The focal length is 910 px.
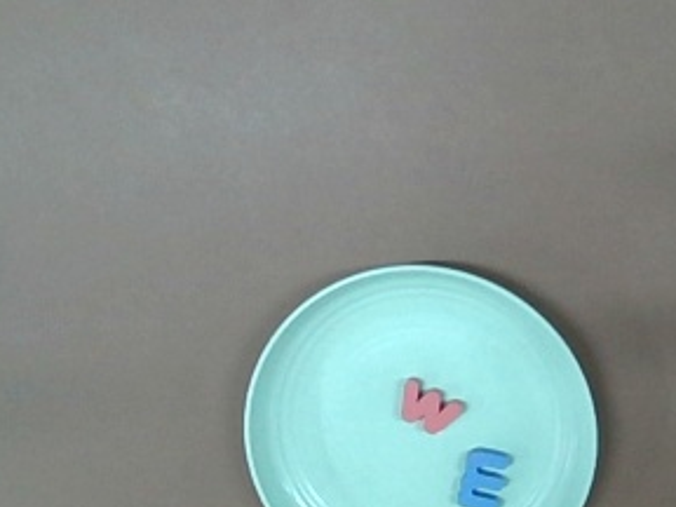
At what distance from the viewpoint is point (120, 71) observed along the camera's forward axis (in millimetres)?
539

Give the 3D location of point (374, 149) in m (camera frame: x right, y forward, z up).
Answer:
(0.021, 0.514, 0.058)

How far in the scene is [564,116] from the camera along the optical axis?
19.26 inches

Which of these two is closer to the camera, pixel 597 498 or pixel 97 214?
pixel 597 498

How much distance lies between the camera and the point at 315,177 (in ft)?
1.718

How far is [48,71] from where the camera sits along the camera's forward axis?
54.8cm

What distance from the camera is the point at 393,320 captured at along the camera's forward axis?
0.518 m

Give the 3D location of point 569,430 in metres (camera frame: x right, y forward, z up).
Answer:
(0.131, 0.499, -0.100)

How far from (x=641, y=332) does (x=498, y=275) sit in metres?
0.087

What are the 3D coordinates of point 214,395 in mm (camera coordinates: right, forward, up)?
(-73, 556, -86)

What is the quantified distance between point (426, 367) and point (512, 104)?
15.5 centimetres

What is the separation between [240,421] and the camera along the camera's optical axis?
554 mm

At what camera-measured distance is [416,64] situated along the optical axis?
1.649 ft

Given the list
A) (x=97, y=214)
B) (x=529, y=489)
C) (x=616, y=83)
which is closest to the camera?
(x=616, y=83)

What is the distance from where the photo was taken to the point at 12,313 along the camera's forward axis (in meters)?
0.575

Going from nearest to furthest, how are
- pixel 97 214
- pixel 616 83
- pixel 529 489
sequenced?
1. pixel 616 83
2. pixel 529 489
3. pixel 97 214

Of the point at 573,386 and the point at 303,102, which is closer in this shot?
the point at 573,386

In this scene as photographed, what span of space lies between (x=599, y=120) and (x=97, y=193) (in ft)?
0.955

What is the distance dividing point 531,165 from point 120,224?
0.792 feet

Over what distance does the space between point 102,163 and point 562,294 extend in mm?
276

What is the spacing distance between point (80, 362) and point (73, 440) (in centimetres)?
5.1

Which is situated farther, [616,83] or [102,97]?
[102,97]

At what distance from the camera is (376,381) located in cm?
52.7
